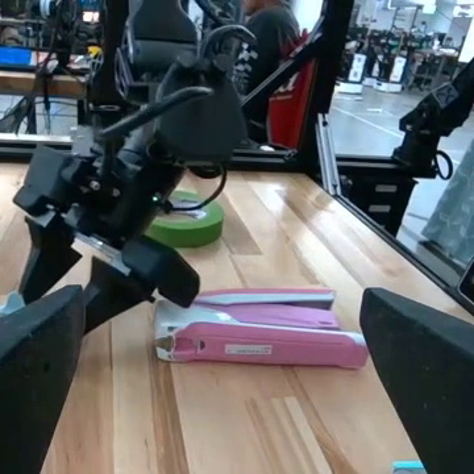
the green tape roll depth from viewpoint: 503 mm
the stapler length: 154 mm
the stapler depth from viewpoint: 332 mm
